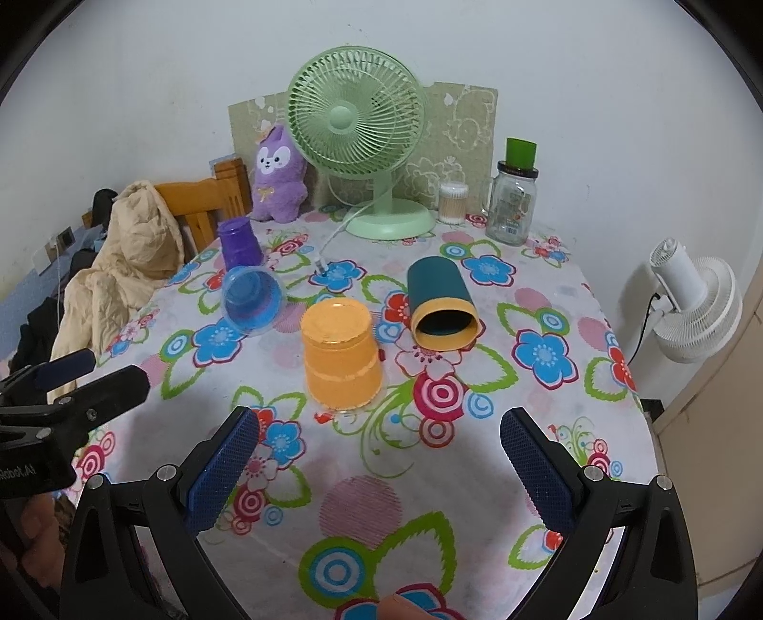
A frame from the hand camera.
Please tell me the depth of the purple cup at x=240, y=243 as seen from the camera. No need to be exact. around 0.39 m
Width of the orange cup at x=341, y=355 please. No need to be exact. around 0.06 m
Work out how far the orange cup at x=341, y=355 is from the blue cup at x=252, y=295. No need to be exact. around 0.20 m
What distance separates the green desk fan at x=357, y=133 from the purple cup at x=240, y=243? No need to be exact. around 0.23 m
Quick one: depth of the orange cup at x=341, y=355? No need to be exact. around 0.21 m
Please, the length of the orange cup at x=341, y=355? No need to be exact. around 0.09 m
